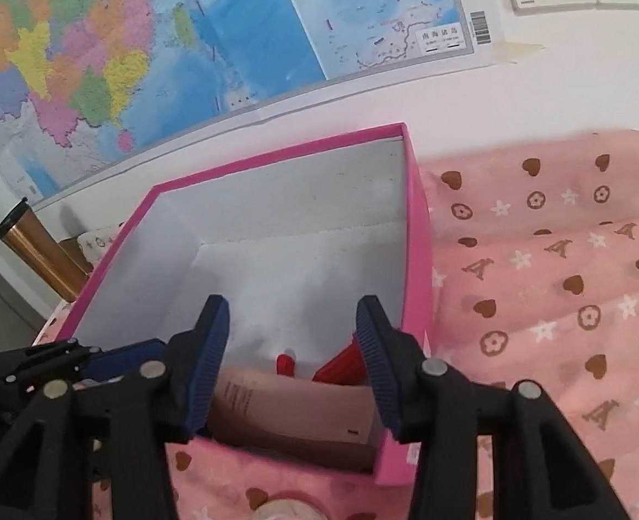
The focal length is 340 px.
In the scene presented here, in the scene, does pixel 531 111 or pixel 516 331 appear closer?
pixel 516 331

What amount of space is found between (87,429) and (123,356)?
13.0cm

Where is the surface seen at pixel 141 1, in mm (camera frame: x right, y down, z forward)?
(-168, -243, 218)

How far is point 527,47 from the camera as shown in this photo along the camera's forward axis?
0.195m

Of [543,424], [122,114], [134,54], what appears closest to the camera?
[543,424]

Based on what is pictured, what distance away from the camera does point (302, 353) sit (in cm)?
26.9

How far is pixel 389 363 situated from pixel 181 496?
243 millimetres

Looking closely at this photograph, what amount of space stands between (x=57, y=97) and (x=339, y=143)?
0.400 m

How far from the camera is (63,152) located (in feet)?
1.310

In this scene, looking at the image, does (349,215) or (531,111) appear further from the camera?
(349,215)

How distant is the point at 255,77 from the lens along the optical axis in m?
0.271

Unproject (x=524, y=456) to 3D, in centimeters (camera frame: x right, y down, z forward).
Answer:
(4.2, 4.1, 5.1)

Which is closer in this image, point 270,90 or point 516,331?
point 516,331

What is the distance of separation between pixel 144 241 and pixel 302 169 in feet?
0.634

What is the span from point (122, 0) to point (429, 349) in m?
0.419

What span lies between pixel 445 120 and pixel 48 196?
69.4 cm

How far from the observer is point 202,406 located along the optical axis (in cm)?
8.1

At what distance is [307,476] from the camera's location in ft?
0.656

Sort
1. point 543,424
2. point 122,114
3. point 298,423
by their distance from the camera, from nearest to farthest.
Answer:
point 543,424 < point 298,423 < point 122,114

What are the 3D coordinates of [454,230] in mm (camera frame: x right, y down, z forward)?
(128, -25, 303)

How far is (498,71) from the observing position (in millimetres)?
219

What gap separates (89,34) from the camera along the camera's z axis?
24.5cm

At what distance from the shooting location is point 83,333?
25.8 centimetres
